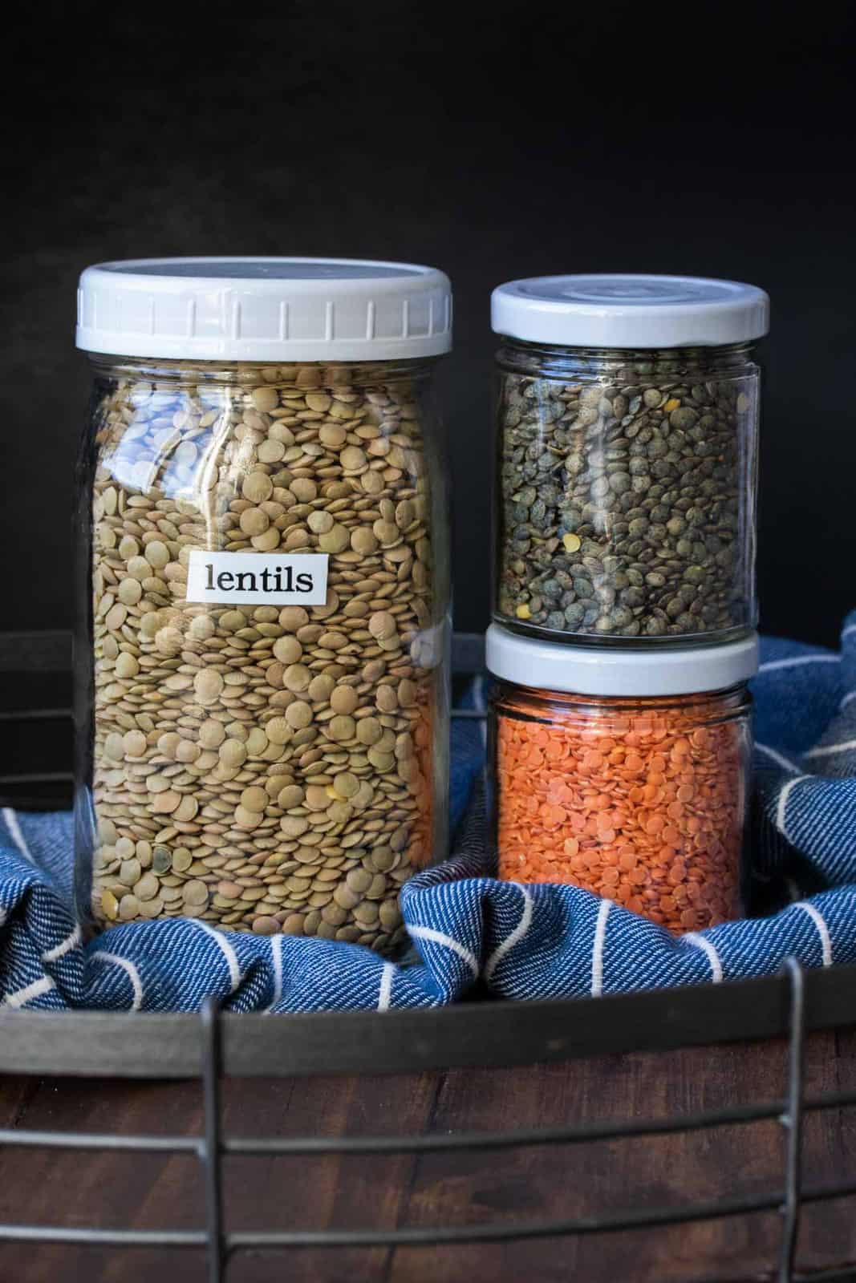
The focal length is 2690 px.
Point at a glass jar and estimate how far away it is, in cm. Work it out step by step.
Pixel: (261, 593)
Edge pixels: (256, 932), (265, 260)
Span in pixels = sqrt((265 - 256)**2 + (932 - 260)**2) = 672 px
Physical span ~ 16.8 cm
Depth = focal length * physical span / span in pixels = 2690 * 16.8 / 672 = 67.2 cm
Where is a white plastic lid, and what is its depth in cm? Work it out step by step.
Pixel: (265, 309)
Edge pixels: (77, 307), (449, 312)
Span in pixels = sqrt((449 - 77)**2 + (312 - 307)**2) = 372 px
Physical span ~ 9.1 cm
Depth = focal length * physical span / span in pixels = 2690 * 9.1 / 372 = 65.8 cm
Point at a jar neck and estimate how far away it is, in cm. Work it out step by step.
Pixel: (263, 372)
Edge pixels: (94, 370), (432, 372)
Span in pixels = sqrt((432 - 94)**2 + (372 - 370)**2) = 338 px
Physical span ~ 8.4 cm
Depth = focal length * physical span / span in pixels = 2690 * 8.4 / 338 = 66.9 cm
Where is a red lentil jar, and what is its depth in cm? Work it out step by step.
Pixel: (624, 774)
Edge pixels: (496, 625), (737, 915)
Span in pixels = sqrt((737 - 496)**2 + (915 - 625)**2) = 377 px
Physical span ~ 9.7 cm
Depth = focal length * physical span / span in pixels = 2690 * 9.7 / 377 = 69.2 cm
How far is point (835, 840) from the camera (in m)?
0.722
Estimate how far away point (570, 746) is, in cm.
68.7
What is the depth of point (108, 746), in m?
0.689
